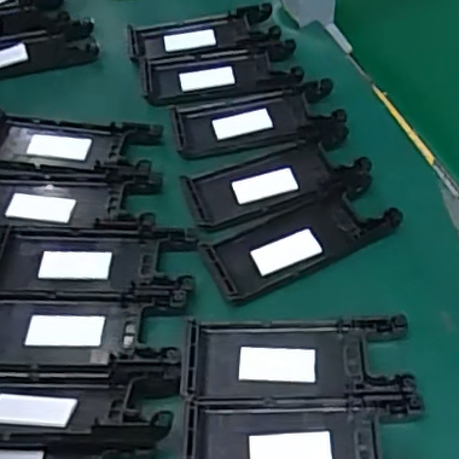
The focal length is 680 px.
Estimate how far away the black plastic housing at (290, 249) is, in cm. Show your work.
Edges: (218, 286), (396, 208)
Physical size ≈ 10.4 cm
Apparent size = √((396 - 218)² + (286 - 208)²) = 194 px
Distance = focal length · physical size / apparent size = 680 · 10.4 / 194 = 36.5 cm
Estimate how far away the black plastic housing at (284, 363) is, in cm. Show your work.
Edges: (182, 383), (413, 378)
Physical size ≈ 10.8 cm
Apparent size = √((413 - 182)² + (383 - 378)²) = 231 px
Distance = focal length · physical size / apparent size = 680 · 10.8 / 231 = 31.8 cm
